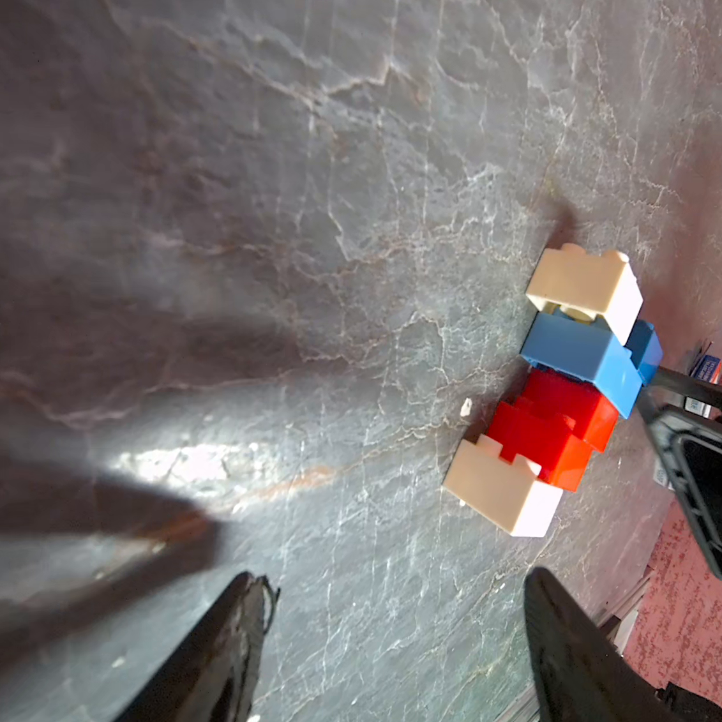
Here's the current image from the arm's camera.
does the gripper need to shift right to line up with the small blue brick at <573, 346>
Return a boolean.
True

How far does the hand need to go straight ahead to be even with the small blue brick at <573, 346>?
8.5 centimeters

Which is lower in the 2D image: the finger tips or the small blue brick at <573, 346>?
The finger tips

